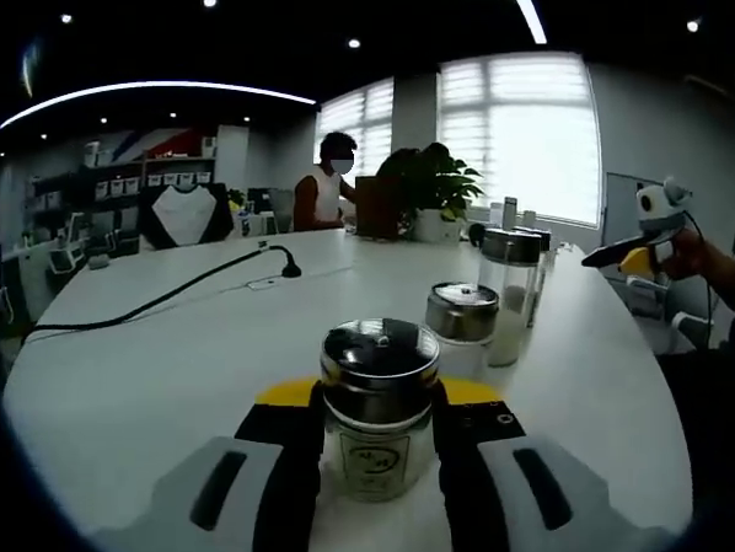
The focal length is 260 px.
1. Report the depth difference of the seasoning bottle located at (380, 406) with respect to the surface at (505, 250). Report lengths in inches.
Approximately -4.1 in
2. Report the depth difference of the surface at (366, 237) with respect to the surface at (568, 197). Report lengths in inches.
Approximately -26.1 in
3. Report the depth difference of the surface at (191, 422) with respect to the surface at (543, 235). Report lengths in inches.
Approximately -4.8 in
